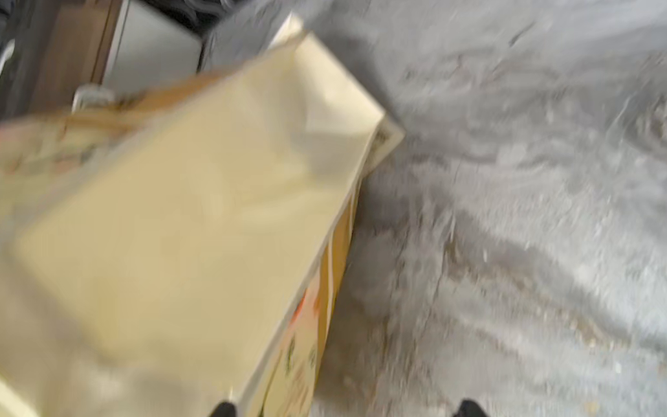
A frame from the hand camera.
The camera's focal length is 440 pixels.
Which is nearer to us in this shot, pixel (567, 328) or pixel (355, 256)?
Pixel (567, 328)
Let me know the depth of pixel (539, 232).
Approximately 304 millimetres
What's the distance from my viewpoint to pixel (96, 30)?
Approximately 621 millimetres
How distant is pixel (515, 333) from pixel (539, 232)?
Approximately 68 millimetres
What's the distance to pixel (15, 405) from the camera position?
Approximately 144 millimetres
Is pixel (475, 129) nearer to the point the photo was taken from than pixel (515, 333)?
No
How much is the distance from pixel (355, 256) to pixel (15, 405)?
Approximately 292 millimetres
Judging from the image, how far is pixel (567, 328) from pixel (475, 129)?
Approximately 155 millimetres
